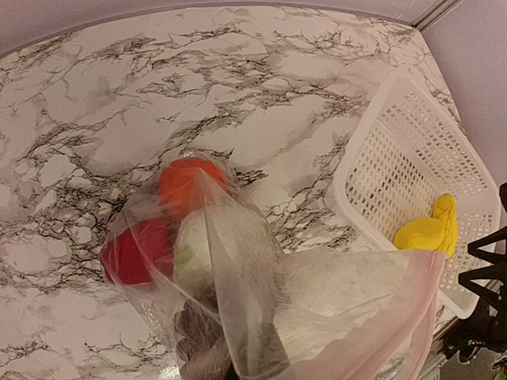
1. How far off is the bag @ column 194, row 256 from the hand's fingertips, in cm?
15.1 cm
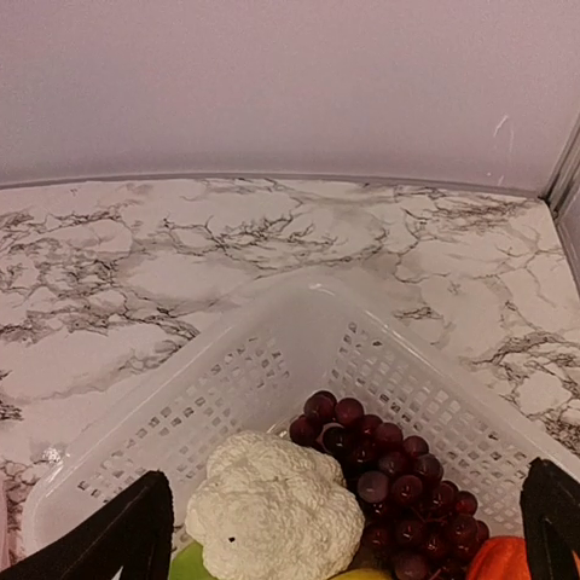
2. How far off is the cauliflower from the hand's fingertips, in cm?
13.9 cm
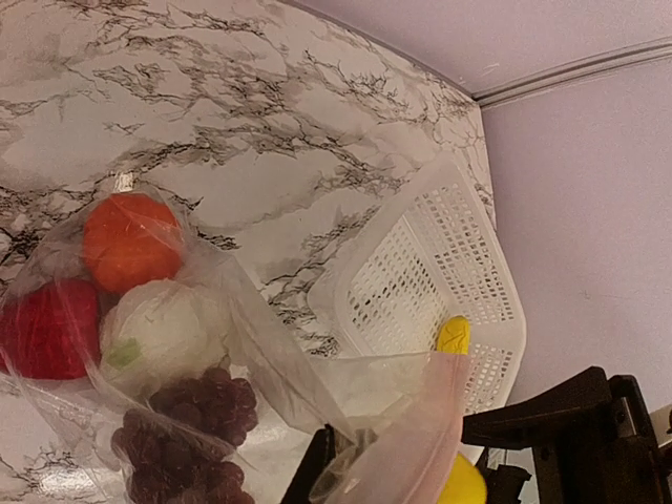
3. How far off is the orange fruit from the hand's fingertips, in cm?
19.8 cm
